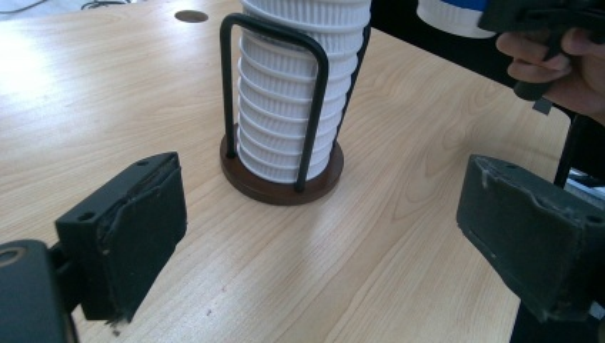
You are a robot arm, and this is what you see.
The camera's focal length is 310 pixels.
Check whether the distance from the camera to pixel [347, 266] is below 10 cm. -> No.
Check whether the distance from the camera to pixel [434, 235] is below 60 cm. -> Yes.
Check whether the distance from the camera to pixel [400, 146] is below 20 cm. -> No.
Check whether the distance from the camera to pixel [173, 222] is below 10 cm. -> Yes.
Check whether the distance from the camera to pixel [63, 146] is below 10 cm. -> No.
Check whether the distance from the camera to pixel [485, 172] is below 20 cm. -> Yes.
